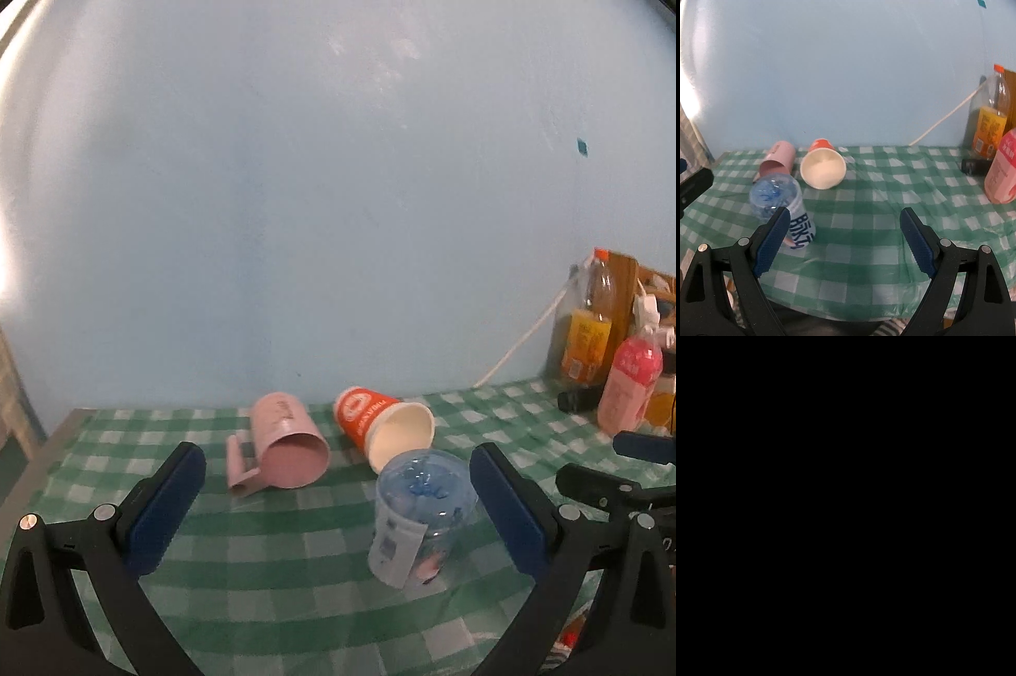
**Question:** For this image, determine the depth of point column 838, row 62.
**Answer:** About 310 millimetres.

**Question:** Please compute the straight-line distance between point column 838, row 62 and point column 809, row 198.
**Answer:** About 313 millimetres.

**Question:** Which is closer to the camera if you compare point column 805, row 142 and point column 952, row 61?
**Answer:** Point column 952, row 61.

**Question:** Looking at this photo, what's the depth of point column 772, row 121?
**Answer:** About 422 millimetres.

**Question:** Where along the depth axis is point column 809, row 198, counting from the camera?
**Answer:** About 300 millimetres.

